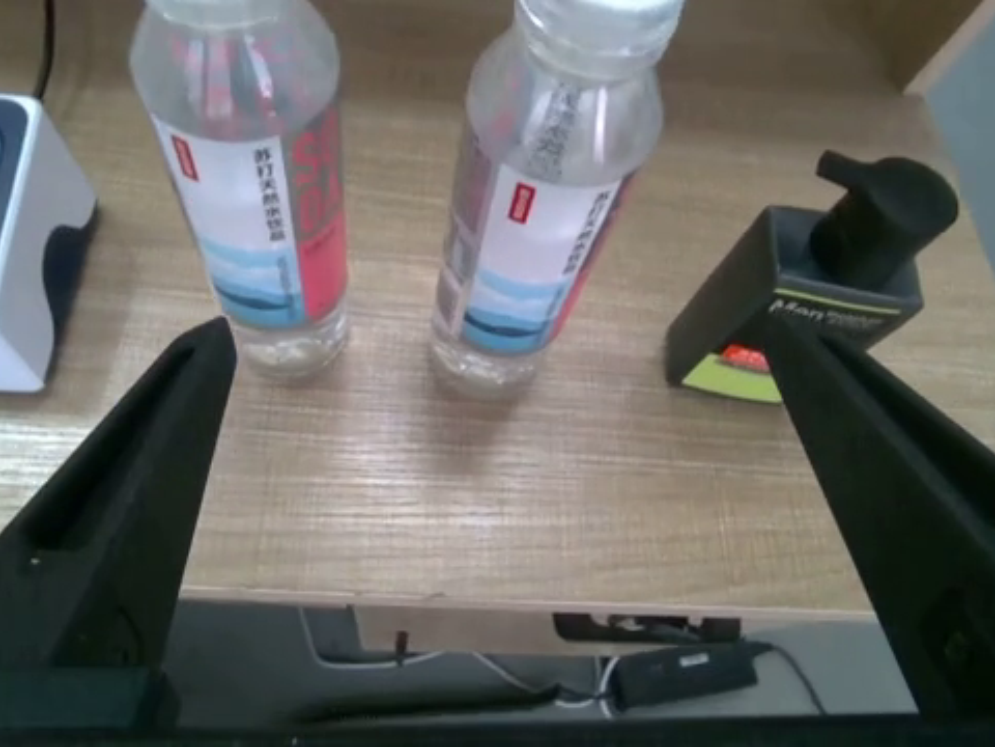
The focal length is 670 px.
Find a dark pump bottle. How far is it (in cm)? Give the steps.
Pixel: (815, 268)
Edges: (702, 390), (936, 172)
Size in the image = sqrt((936 - 702)^2 + (390 - 172)^2) = 320 px
True size ≈ 13.0 cm
Distance = focal length * true size / size in the image = 670 * 13.0 / 320 = 27.2 cm
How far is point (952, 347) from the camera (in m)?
0.366
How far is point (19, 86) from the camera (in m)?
0.377
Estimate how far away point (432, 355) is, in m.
0.324
